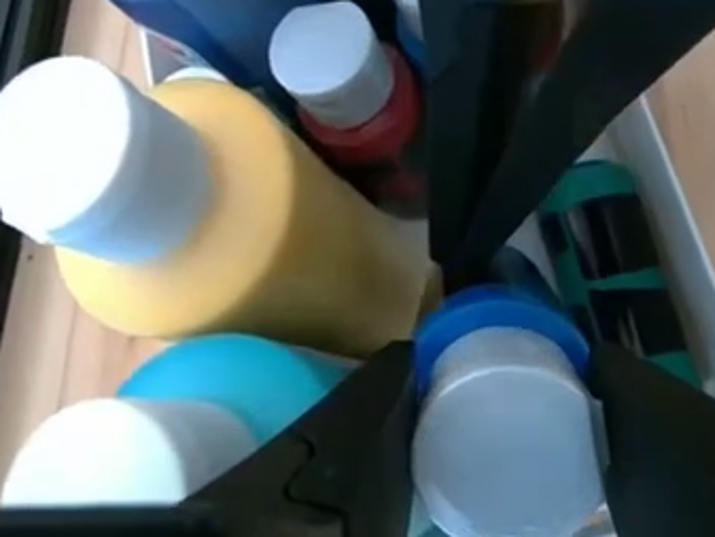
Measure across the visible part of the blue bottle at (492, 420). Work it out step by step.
Physical size ≈ 2.3 cm
Opposite edges: (416, 429), (593, 410)
Size in the image = √((593 − 416)² + (429 − 410)²) = 178 px
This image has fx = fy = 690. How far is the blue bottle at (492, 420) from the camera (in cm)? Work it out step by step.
Depth = focal length × physical size / size in the image = 690 × 2.3 / 178 = 8.9 cm
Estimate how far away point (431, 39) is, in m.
0.111
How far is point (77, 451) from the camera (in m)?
0.085
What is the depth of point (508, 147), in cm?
11.5
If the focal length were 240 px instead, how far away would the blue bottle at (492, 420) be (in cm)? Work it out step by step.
Depth = focal length × physical size / size in the image = 240 × 2.3 / 178 = 3.1 cm
